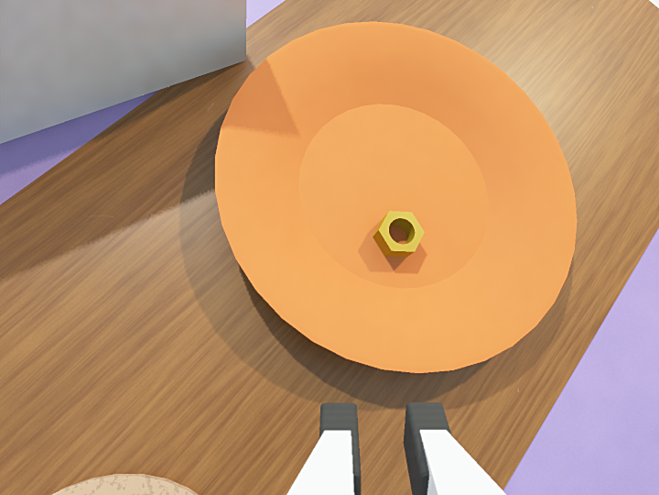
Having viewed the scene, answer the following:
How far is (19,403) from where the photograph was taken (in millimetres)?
162

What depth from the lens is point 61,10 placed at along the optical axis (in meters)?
0.149

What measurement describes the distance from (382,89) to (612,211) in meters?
0.147

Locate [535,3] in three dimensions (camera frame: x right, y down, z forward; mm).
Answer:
(133, -157, 276)

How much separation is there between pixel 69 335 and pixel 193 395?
0.055m

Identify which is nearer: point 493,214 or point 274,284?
point 274,284

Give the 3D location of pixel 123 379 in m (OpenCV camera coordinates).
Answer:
(-0.082, 0.053, 0.171)

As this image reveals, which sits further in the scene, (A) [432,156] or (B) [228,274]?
(A) [432,156]

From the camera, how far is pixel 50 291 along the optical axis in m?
0.175

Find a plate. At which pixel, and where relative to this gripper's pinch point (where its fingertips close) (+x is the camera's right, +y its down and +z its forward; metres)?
(377, 153), offset (0.012, -0.091, 0.112)

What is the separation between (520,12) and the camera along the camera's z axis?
0.271 m

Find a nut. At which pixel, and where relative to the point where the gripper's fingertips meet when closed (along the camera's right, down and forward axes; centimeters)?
(406, 225), offset (2.4, -5.4, 9.8)

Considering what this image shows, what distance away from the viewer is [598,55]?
274 millimetres

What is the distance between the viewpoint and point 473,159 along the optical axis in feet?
0.748

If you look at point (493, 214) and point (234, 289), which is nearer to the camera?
point (234, 289)

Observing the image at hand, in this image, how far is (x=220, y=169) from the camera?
0.182 m

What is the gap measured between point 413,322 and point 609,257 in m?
0.126

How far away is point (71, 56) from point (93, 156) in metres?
0.043

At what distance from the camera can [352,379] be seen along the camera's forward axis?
7.40 inches
